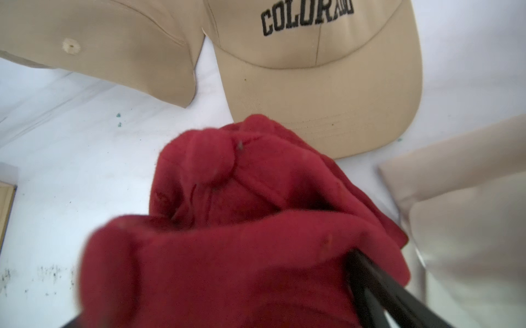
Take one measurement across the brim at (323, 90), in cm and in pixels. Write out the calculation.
True span ≈ 16.0 cm
Edge pixels: (231, 113), (421, 66)
Apparent span = √((421 − 231)² + (113 − 66)²) = 196 px
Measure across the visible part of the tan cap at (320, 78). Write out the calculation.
True span ≈ 16.8 cm
Edge pixels: (221, 78), (421, 78)
Apparent span = 421 − 221 = 200 px
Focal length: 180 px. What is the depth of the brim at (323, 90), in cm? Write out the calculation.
Depth = focal length × true span / apparent span = 180 × 16.0 / 196 = 14.7 cm
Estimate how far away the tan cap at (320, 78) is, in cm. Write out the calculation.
Depth = focal length × true span / apparent span = 180 × 16.8 / 200 = 15.1 cm
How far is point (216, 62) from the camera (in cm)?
18.7
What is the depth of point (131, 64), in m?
0.132
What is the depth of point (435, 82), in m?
0.148
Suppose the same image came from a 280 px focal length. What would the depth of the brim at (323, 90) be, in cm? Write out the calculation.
Depth = focal length × true span / apparent span = 280 × 16.0 / 196 = 22.9 cm
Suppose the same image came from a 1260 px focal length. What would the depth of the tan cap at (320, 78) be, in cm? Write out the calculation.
Depth = focal length × true span / apparent span = 1260 × 16.8 / 200 = 105.8 cm
